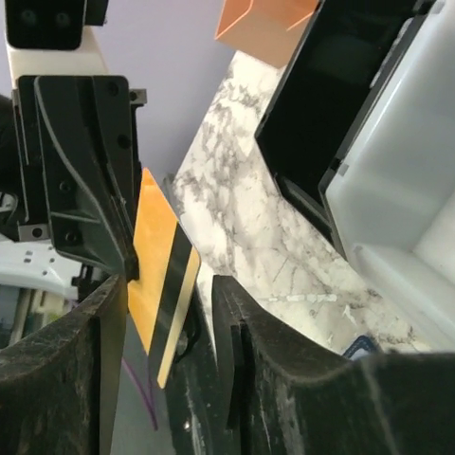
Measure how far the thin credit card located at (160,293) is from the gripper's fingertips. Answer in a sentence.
The Euclidean distance from the gripper fingertips to the thin credit card located at (160,293) is 0.7 inches.

